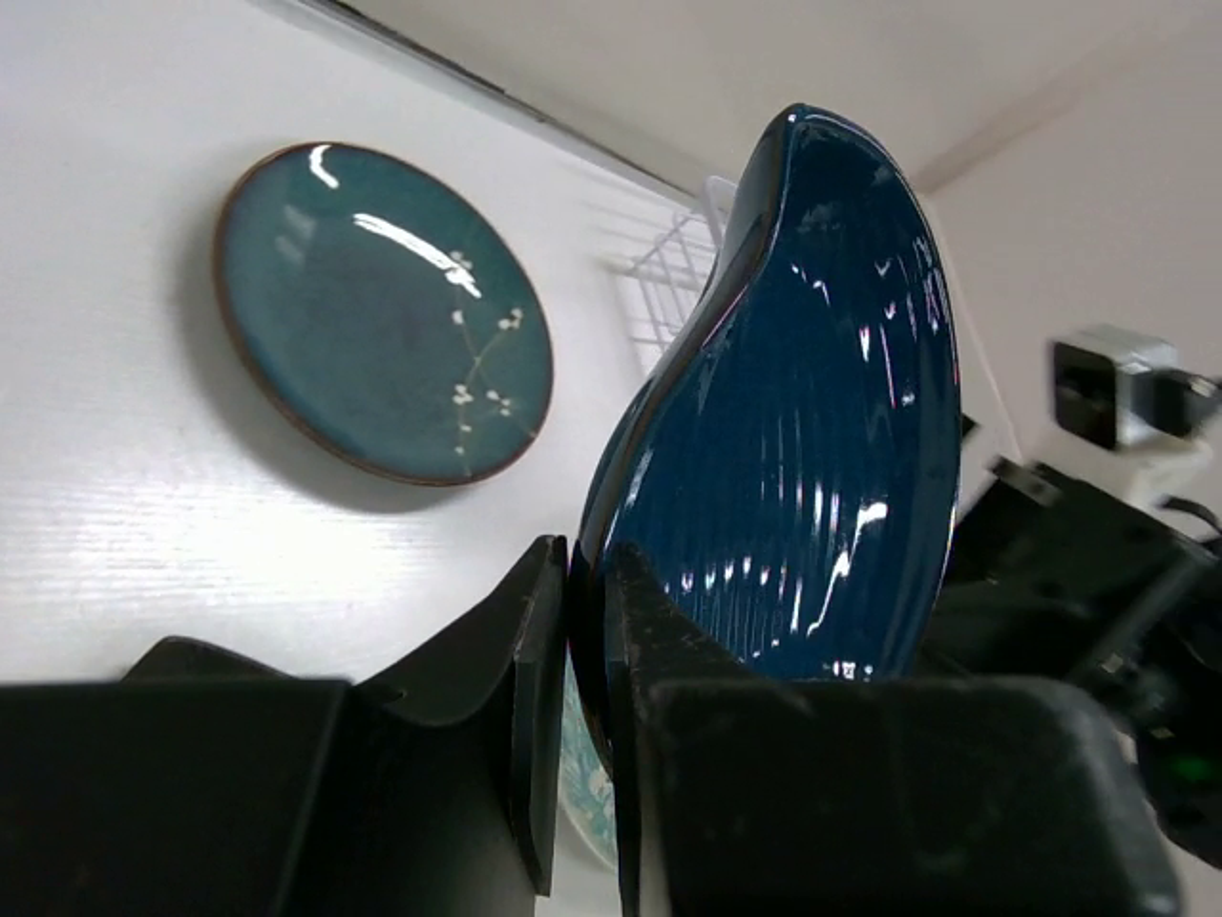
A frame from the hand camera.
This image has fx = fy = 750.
- Judging by the image, how wide do you think the teal plate at pixel (384, 316) is? Round it.
- About 0.21 metres, judging by the image.
- Which is the closer of the two, the small dark blue plate at pixel (802, 440) or the teal plate at pixel (384, 316)?
- The small dark blue plate, I think.
